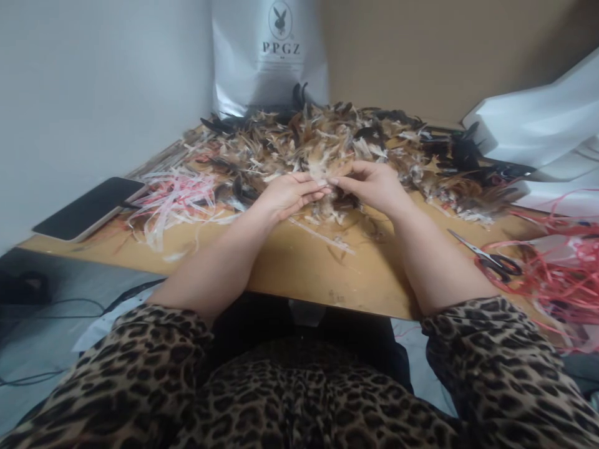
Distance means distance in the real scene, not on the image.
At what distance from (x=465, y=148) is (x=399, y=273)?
54.5cm

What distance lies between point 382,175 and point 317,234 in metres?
0.165

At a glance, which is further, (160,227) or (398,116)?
(398,116)

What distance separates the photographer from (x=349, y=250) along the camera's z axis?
0.334m

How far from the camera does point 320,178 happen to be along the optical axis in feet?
0.973

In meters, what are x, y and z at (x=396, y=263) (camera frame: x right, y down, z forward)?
(0.160, 0.086, 0.321)

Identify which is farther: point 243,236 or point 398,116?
point 398,116

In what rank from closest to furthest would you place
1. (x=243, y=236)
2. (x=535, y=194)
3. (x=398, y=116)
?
(x=243, y=236) → (x=535, y=194) → (x=398, y=116)

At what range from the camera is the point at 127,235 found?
325mm

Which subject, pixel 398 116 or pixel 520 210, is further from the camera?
pixel 398 116

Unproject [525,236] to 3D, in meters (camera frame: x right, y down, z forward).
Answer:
(0.473, 0.032, 0.395)

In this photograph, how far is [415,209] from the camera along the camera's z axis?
24.6 centimetres

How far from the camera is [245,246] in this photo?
0.262m

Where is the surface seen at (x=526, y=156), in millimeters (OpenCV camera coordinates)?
(594, -238, 490)

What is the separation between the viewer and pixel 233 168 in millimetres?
408

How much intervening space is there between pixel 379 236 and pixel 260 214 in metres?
0.221

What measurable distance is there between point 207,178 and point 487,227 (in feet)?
1.891

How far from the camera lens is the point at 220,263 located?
245 mm

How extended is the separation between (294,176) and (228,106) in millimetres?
388

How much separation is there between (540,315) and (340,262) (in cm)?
31.4

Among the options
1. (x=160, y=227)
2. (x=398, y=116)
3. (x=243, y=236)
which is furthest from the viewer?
(x=398, y=116)

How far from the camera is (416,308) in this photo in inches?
11.18

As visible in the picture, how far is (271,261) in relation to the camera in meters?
0.310
